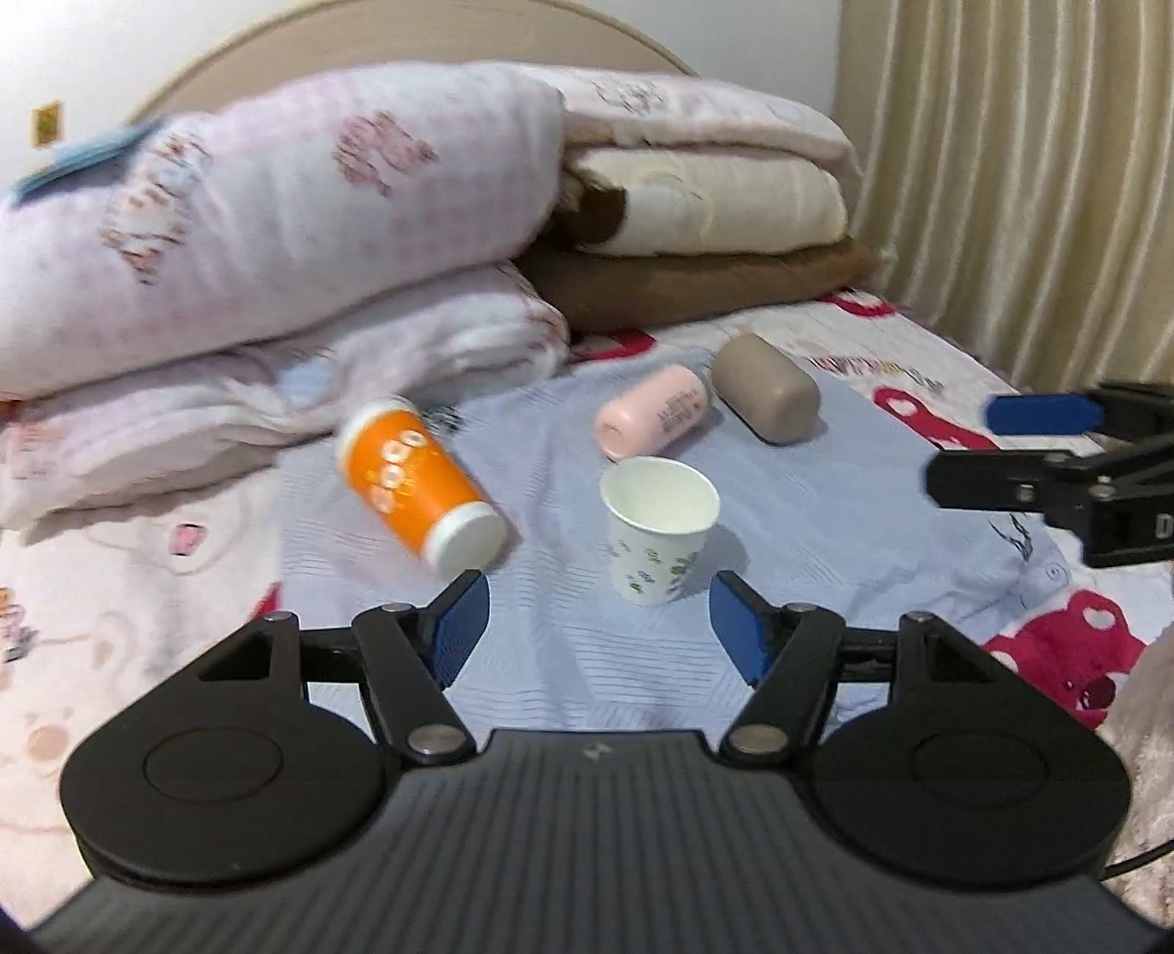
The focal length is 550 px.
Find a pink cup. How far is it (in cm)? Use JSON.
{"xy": [650, 415], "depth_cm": 45.2}
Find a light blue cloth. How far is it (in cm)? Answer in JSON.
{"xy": [829, 521], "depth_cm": 42.8}
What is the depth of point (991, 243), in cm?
89.7
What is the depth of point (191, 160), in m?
0.314
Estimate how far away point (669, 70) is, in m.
0.921
